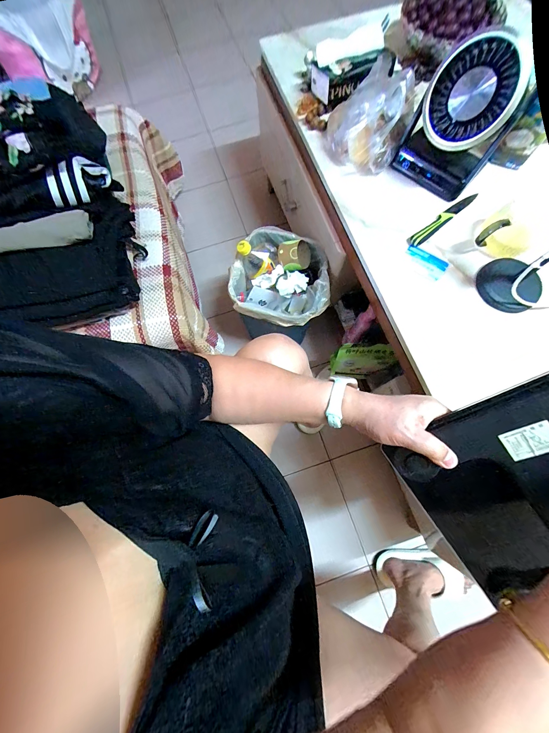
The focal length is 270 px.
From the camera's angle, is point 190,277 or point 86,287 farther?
point 190,277

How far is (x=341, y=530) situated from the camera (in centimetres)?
79.1

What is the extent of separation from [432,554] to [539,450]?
2.270 feet

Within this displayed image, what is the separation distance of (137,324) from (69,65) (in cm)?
193.2

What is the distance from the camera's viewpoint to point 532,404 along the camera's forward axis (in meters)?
0.25

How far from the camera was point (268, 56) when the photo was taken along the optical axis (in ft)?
2.27

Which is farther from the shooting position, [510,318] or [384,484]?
[384,484]

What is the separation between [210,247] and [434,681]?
3.939 feet

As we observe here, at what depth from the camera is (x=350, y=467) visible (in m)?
0.84

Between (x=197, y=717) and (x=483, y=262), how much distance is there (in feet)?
2.35

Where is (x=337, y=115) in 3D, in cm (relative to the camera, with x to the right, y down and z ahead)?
(13.5, -54.2, 58.0)

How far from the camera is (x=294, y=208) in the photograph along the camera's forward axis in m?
0.81

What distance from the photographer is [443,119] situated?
486 millimetres

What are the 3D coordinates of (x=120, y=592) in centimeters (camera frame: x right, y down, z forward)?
(-10.8, 15.8, 18.8)

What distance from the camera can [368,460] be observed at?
32.72 inches

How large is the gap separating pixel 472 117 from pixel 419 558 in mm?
999

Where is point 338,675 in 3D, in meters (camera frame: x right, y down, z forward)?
(0.084, 0.407, 0.354)

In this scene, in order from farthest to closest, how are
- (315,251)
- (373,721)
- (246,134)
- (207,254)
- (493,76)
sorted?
1. (246,134)
2. (207,254)
3. (315,251)
4. (493,76)
5. (373,721)

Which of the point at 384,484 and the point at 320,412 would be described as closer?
the point at 320,412

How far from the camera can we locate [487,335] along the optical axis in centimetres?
51.1

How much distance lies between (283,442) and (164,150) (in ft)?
3.43

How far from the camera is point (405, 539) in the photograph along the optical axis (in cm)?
78.4

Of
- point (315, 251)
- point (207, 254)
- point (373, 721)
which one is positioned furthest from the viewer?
point (207, 254)
